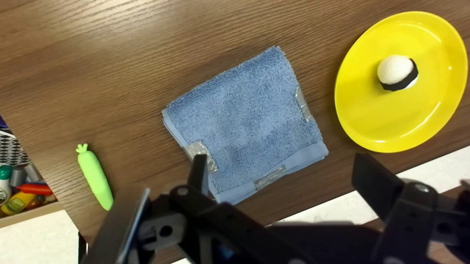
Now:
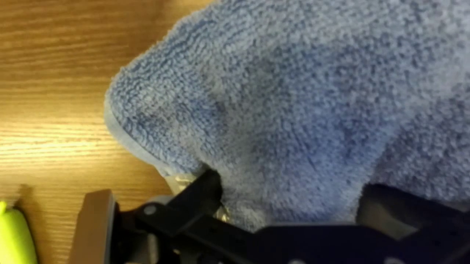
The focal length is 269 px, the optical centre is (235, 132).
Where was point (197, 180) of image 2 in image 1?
on the gripper
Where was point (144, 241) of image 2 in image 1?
on the gripper
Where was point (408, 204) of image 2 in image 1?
on the gripper
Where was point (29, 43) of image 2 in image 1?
[90, 56]
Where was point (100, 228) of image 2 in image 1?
on the gripper
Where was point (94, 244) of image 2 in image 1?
on the gripper
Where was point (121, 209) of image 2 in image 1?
on the gripper
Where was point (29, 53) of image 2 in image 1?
[90, 61]
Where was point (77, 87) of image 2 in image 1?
[119, 70]
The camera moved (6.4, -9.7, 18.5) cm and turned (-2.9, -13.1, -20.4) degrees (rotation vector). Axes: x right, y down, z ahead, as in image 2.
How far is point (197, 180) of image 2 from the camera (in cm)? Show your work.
Match in image 1: it moves with the camera, so can't triangulate
Depth by eye: about 12.8 cm
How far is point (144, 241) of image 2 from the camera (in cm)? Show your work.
Match in image 1: it moves with the camera, so can't triangulate
Depth by eye: about 9.1 cm
